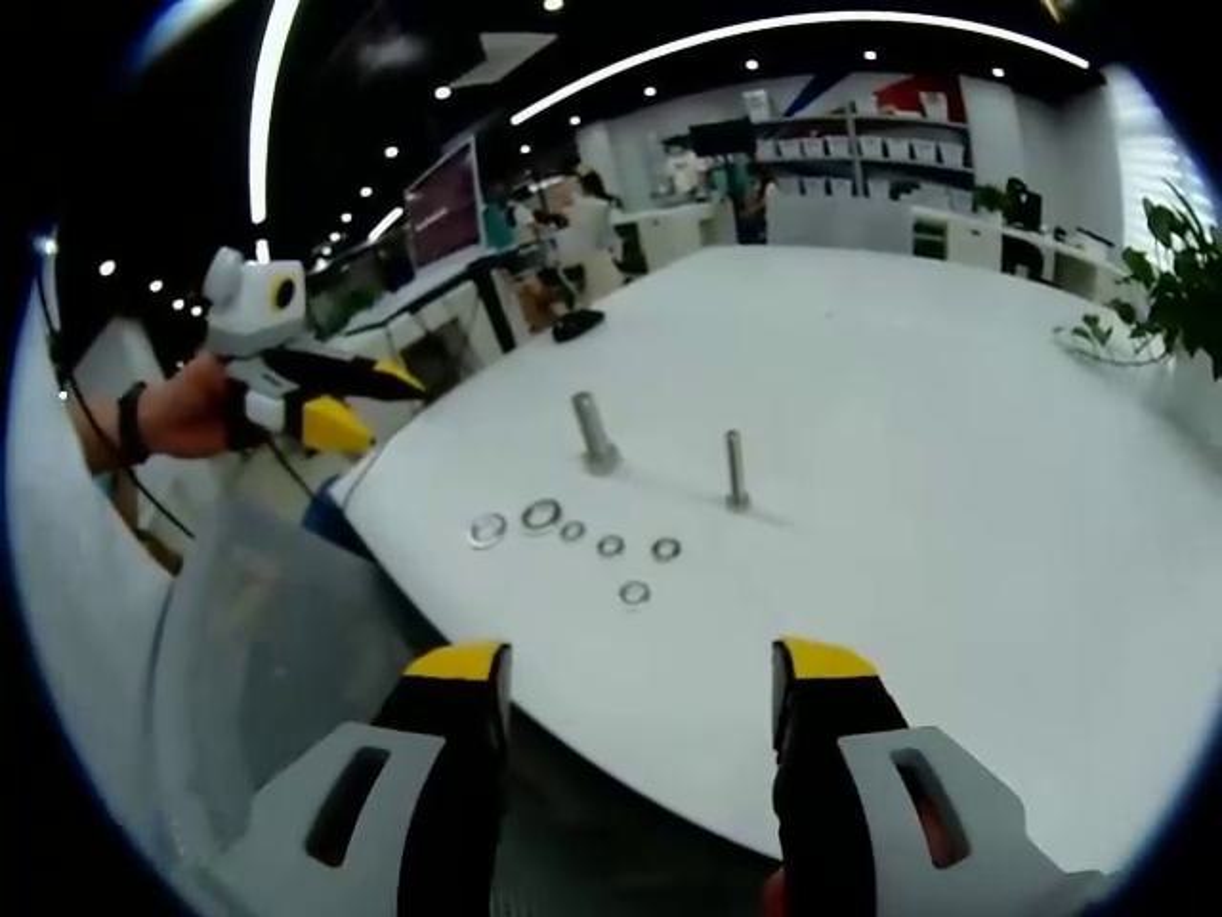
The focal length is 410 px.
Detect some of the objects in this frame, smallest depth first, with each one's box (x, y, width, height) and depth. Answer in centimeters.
metal washer: [619, 581, 32, 25], 23.9 cm
metal washer: [651, 537, 31, 27], 26.1 cm
metal bolt: [726, 430, 24, 82], 27.2 cm
metal washer: [598, 535, 28, 23], 27.5 cm
metal washer: [521, 499, 40, 36], 31.7 cm
metal washer: [468, 512, 40, 38], 31.8 cm
metal bolt: [573, 392, 48, 84], 34.0 cm
black computer mouse: [552, 309, 53, 33], 64.4 cm
computer monitor: [405, 139, 78, 132], 68.0 cm
white storage bin: [802, 138, 25, 21], 292.2 cm
white storage bin: [777, 139, 25, 21], 307.9 cm

